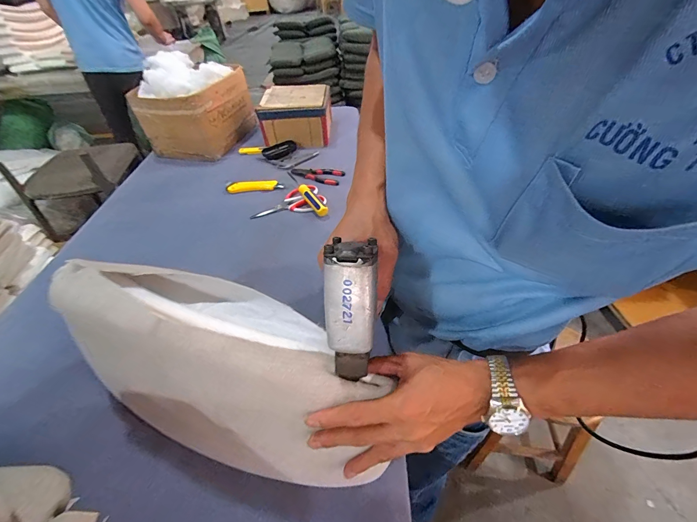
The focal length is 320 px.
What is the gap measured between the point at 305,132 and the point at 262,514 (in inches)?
37.32

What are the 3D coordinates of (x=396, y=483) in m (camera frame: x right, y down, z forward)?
(0.059, 0.270, 0.384)

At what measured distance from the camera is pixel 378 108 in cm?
36.4

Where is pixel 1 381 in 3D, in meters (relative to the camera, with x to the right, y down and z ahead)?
(-0.540, 0.188, 0.491)

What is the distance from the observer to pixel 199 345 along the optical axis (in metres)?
0.286

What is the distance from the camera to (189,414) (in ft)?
1.186

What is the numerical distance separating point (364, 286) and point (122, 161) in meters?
2.060

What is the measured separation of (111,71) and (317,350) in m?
2.201

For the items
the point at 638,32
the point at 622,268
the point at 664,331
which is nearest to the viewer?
the point at 638,32

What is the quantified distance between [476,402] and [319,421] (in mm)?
139

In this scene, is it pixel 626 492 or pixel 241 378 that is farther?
pixel 626 492

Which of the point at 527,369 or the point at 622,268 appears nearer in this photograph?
the point at 622,268

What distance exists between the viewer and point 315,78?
81.01 inches

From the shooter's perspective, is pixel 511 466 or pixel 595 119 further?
pixel 511 466

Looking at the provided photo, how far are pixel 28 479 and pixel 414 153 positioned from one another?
0.468 metres

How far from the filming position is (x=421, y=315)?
15.49 inches

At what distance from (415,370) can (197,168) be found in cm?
97.6

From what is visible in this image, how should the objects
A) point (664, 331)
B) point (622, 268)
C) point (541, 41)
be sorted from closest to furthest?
point (541, 41), point (622, 268), point (664, 331)

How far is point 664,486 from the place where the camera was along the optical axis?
947 mm

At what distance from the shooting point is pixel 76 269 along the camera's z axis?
34.7 cm

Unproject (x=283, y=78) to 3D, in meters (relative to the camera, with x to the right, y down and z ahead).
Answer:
(-0.410, -1.153, 1.993)

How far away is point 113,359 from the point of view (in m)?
0.355

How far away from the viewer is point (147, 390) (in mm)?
370
